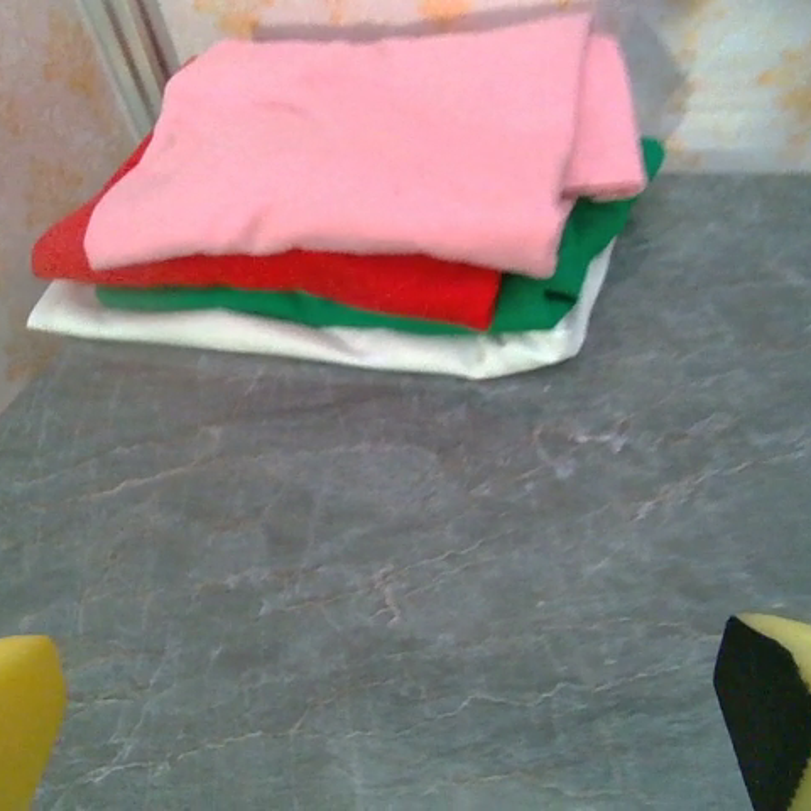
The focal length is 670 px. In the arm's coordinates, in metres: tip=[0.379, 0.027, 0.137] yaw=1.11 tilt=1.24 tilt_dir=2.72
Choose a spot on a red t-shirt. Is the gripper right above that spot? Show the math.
Red t-shirt: at (303, 279)
Going straight down, the gripper lands: below the image
Offset right in the image ≈ -0.048 m
Offset up in the image ≈ 0.213 m
Image right, in the arm's axes = (cos(yaw), sin(yaw)) = (cos(1.11), sin(1.11)) = (0.445, 0.896)
Image up, in the arm's axes = (-sin(yaw), cos(yaw)) = (-0.896, 0.445)
Move = offset right * image right + offset up * image up = -0.048 * (0.445, 0.896) + 0.213 * (-0.896, 0.445) = (-0.212, 0.052) m
New position = tip + move = (0.379, 0.027) + (-0.212, 0.052) = (0.167, 0.079) m
Length of the move = sqrt((-0.212)^2 + 0.052^2) = 0.218 m
Lined up (within 0.02 m)? 0.218 >= 0.02, so no
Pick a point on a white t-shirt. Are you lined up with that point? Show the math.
White t-shirt: at (353, 343)
Going straight down, the gripper lands: below the image
Offset right in the image ≈ -0.029 m
Offset up in the image ≈ 0.202 m
Image right, in the arm's axes = (cos(yaw), sin(yaw)) = (cos(1.11), sin(1.11)) = (0.445, 0.896)
Image up, in the arm's axes = (-sin(yaw), cos(yaw)) = (-0.896, 0.445)
Move = offset right * image right + offset up * image up = -0.029 * (0.445, 0.896) + 0.202 * (-0.896, 0.445) = (-0.194, 0.064) m
New position = tip + move = (0.379, 0.027) + (-0.194, 0.064) = (0.185, 0.091) m
Length of the move = sqrt((-0.194)^2 + 0.064^2) = 0.204 m
Lined up (within 0.02 m)? 0.204 >= 0.02, so no
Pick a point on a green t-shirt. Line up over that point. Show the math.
Green t-shirt: at (556, 288)
Going straight down, the gripper lands: below the image
Offset right in the image ≈ 0.064 m
Offset up in the image ≈ 0.200 m
Image right, in the arm's axes = (cos(yaw), sin(yaw)) = (cos(1.11), sin(1.11)) = (0.445, 0.896)
Image up, in the arm's axes = (-sin(yaw), cos(yaw)) = (-0.896, 0.445)
Move = offset right * image right + offset up * image up = 0.064 * (0.445, 0.896) + 0.200 * (-0.896, 0.445) = (-0.151, 0.146) m
New position = tip + move = (0.379, 0.027) + (-0.151, 0.146) = (0.228, 0.173) m
Length of the move = sqrt((-0.151)^2 + 0.146^2) = 0.210 m
Lined up before the move (within 0.02 m)? 0.210 >= 0.02, so no
